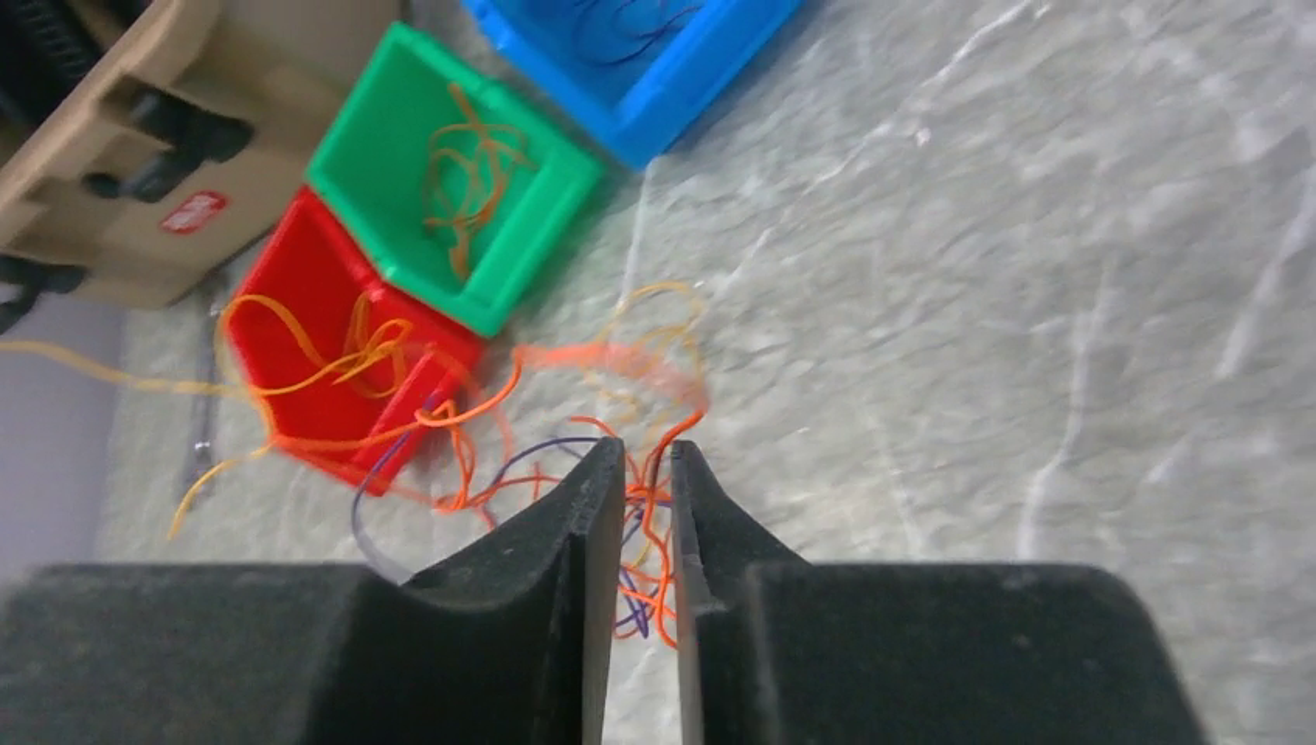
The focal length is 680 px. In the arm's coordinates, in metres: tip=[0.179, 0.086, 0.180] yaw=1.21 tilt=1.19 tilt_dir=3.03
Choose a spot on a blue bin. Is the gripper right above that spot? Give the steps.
Blue bin: at (596, 58)
Spot straight below the gripper: (873, 497)
Gap right in the image ≈ -0.152 m
Gap up in the image ≈ 0.281 m
Image right, in the arm's axes = (cos(yaw), sin(yaw)) = (cos(1.21), sin(1.21)) = (0.353, 0.936)
Image up, in the arm's axes = (-sin(yaw), cos(yaw)) = (-0.936, 0.353)
Move = gap right × image right + gap up × image up = -0.152 × (0.353, 0.936) + 0.281 × (-0.936, 0.353) = (-0.317, -0.043) m
Target = tip + move = (0.179, 0.086) + (-0.317, -0.043) = (-0.138, 0.043) m
Length of the move = √((-0.317)² + (-0.043)²) = 0.320 m
Lined up (within 0.02 m)? 0.320 ≥ 0.02, so no
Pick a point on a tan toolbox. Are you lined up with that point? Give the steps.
Tan toolbox: at (152, 177)
Spot straight below the gripper: (873, 497)
Gap right in the image ≈ -0.383 m
Gap up in the image ≈ 0.197 m
Image right, in the arm's axes = (cos(yaw), sin(yaw)) = (cos(1.21), sin(1.21)) = (0.353, 0.936)
Image up, in the arm's axes = (-sin(yaw), cos(yaw)) = (-0.936, 0.353)
Move = gap right × image right + gap up × image up = -0.383 × (0.353, 0.936) + 0.197 × (-0.936, 0.353) = (-0.320, -0.289) m
Target = tip + move = (0.179, 0.086) + (-0.320, -0.289) = (-0.141, -0.203) m
Length of the move = √((-0.320)² + (-0.289)²) = 0.431 m
Lined up (within 0.02 m)? 0.431 ≥ 0.02, so no
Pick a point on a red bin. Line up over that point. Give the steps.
Red bin: at (312, 272)
Spot straight below the gripper: (873, 497)
Gap right in the image ≈ -0.373 m
Gap up in the image ≈ 0.168 m
Image right, in the arm's axes = (cos(yaw), sin(yaw)) = (cos(1.21), sin(1.21)) = (0.353, 0.936)
Image up, in the arm's axes = (-sin(yaw), cos(yaw)) = (-0.936, 0.353)
Move = gap right × image right + gap up × image up = -0.373 × (0.353, 0.936) + 0.168 × (-0.936, 0.353) = (-0.289, -0.290) m
Target = tip + move = (0.179, 0.086) + (-0.289, -0.290) = (-0.110, -0.204) m
Length of the move = √((-0.289)² + (-0.290)²) = 0.409 m
Lined up already (within 0.02 m)? 0.409 ≥ 0.02, so no
